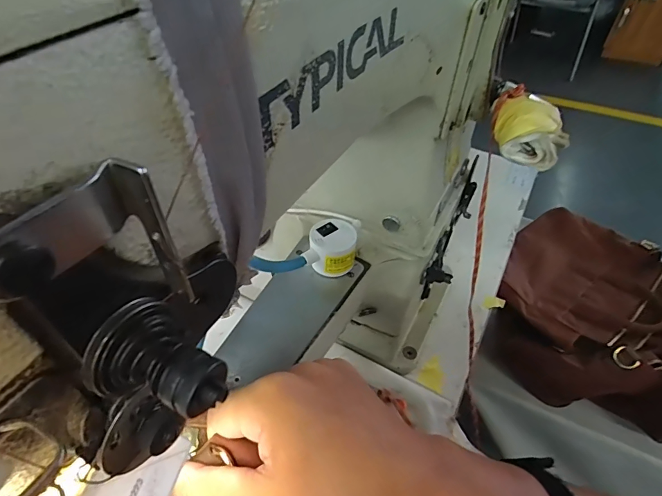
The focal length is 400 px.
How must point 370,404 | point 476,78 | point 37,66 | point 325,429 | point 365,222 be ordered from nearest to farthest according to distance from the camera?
point 37,66
point 325,429
point 370,404
point 476,78
point 365,222

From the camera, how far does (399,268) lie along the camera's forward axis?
340 millimetres

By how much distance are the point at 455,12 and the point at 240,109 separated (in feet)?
0.527

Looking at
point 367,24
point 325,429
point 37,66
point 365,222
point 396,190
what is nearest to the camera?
point 37,66

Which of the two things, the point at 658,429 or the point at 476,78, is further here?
the point at 658,429

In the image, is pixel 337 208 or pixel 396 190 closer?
pixel 396 190

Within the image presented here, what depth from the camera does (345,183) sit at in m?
0.339

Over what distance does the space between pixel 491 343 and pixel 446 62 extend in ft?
1.719

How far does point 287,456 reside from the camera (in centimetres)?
17.4

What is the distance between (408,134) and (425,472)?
199mm

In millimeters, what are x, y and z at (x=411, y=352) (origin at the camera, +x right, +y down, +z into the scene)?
(88, 115, 438)

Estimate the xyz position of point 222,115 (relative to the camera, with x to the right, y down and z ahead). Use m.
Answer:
(-0.026, -0.032, 0.098)

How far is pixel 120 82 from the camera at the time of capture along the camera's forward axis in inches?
2.93

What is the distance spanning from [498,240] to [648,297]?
270 millimetres

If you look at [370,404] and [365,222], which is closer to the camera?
[370,404]

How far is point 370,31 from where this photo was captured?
0.155 m

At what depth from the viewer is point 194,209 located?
0.334 ft

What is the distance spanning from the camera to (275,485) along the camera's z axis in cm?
17.5

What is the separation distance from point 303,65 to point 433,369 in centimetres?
38.4

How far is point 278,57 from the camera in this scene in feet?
0.369

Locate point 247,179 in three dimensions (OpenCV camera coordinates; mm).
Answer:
(-24, -20, 117)

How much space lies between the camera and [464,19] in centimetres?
20.9

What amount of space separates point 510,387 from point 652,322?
0.245 meters
